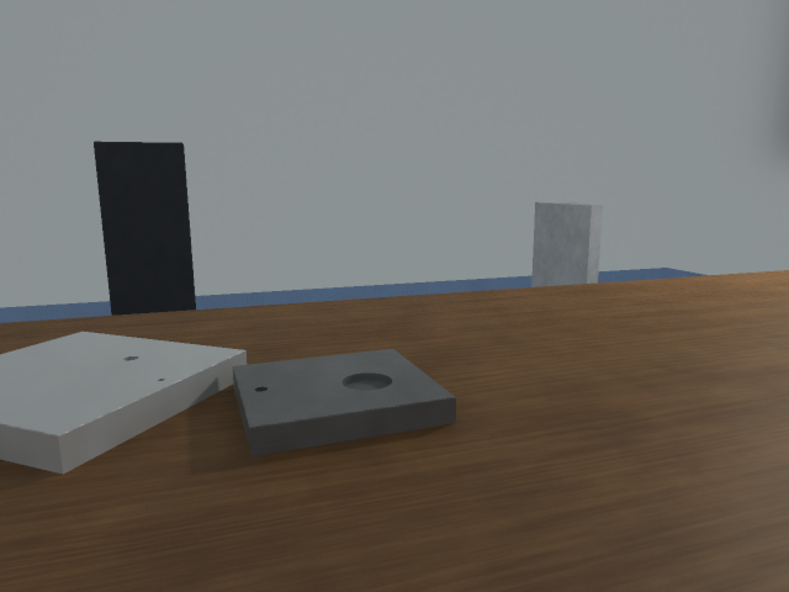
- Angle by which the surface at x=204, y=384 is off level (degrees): 90
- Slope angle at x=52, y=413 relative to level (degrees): 0
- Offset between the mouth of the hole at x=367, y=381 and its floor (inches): 0.2
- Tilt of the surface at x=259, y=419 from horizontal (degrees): 2
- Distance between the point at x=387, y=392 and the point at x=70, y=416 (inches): 6.7
